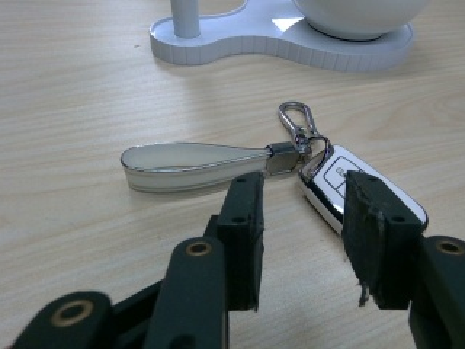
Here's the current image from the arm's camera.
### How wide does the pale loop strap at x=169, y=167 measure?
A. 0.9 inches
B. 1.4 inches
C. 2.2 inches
A

